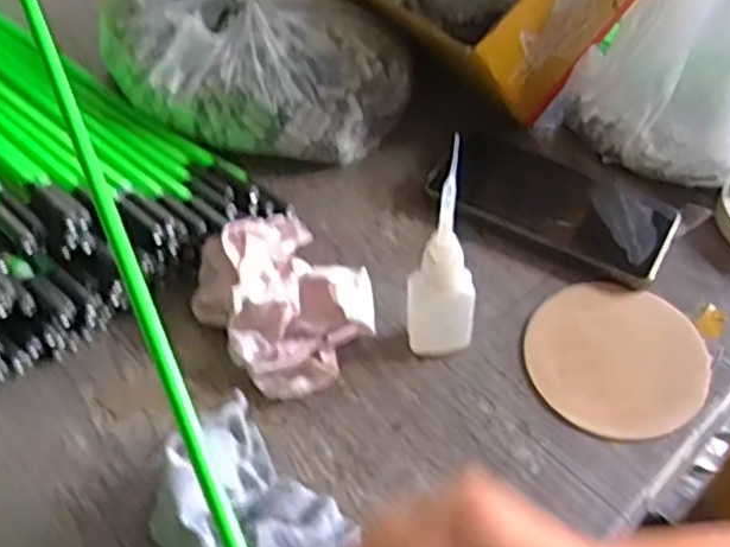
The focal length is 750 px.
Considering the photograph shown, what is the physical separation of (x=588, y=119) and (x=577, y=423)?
24.4 cm

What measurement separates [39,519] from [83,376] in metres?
0.080

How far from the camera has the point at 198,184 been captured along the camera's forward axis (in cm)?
48.6

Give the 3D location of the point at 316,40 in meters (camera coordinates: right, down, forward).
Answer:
(-0.029, -0.151, 0.511)

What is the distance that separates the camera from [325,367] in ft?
1.376

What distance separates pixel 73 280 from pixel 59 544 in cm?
13.7

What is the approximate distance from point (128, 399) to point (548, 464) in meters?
0.226

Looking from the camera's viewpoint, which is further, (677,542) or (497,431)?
(497,431)

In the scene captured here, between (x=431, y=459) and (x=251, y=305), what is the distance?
0.130 metres

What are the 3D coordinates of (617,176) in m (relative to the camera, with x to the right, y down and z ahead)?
(0.182, -0.070, 0.524)

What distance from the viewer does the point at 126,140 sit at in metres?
0.509

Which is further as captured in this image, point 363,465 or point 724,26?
point 724,26

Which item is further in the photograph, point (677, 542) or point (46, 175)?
point (46, 175)

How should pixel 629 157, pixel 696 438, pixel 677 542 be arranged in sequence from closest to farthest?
pixel 677 542
pixel 696 438
pixel 629 157

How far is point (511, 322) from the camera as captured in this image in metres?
0.442

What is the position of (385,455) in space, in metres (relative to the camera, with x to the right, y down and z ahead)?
(0.012, 0.095, 0.392)

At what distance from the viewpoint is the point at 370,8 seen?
54.0 centimetres

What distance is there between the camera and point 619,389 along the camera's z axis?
407 millimetres

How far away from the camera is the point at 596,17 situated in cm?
49.9

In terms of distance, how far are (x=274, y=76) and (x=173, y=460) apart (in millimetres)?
261

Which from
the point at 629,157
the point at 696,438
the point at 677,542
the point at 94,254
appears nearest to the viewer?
the point at 677,542

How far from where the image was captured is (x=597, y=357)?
42.1 cm

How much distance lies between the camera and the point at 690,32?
1.552ft
